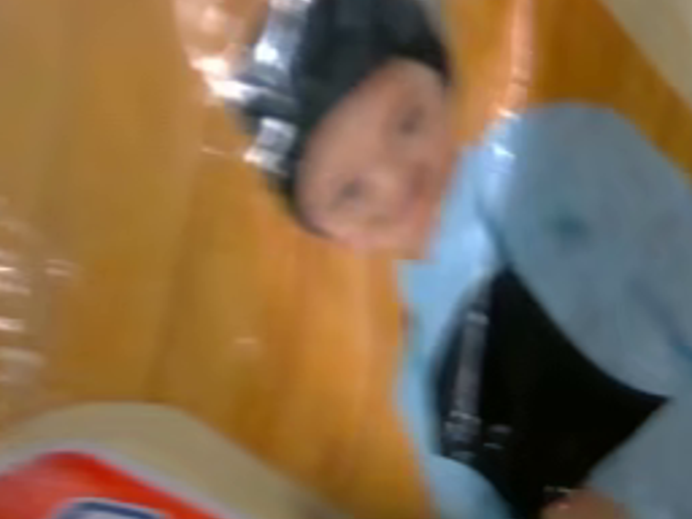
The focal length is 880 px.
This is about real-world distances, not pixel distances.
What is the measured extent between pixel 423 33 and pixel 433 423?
0.115 feet

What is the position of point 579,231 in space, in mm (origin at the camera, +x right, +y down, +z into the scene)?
(21, -3, 76)

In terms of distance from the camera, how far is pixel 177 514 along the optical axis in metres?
0.08

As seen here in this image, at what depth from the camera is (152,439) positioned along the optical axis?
80mm

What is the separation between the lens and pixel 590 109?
0.07 meters

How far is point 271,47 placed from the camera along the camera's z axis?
0.239 ft

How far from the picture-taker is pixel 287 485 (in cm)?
8.3

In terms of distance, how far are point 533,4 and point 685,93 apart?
1.5 centimetres

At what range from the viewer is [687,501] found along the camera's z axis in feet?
0.27

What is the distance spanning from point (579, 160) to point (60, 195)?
0.04 metres

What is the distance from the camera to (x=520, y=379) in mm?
80

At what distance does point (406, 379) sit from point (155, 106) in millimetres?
32

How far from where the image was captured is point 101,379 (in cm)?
7.9

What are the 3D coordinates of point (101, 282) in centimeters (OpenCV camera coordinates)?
(-2.1, 0.2, 7.8)

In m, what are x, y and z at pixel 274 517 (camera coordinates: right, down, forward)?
(-0.007, 0.025, 0.084)

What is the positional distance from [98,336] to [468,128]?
37 mm

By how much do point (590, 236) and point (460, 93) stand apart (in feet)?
0.06

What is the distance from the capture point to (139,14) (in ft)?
0.24
